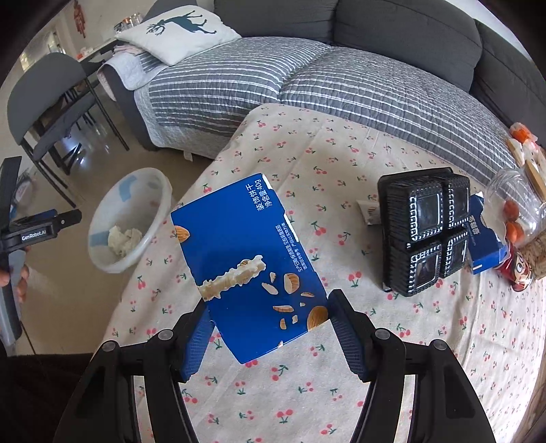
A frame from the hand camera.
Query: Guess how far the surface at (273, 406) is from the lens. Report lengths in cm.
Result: Somewhere near 14.8 cm.
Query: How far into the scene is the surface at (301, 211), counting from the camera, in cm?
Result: I'd say 23.8 cm.
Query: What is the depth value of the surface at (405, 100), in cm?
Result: The depth is 27.7 cm.
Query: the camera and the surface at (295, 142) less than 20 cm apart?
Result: Nope
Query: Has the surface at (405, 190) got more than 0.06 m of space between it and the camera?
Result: Yep
